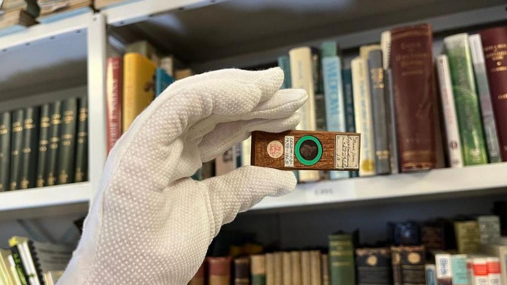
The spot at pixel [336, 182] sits 1111 mm from the camera.
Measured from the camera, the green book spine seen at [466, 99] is 1078 mm away.
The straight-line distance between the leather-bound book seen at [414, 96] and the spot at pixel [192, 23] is 488 mm.
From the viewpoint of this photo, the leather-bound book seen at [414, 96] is 1070 mm away.
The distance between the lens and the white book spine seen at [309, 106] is 1144 mm.
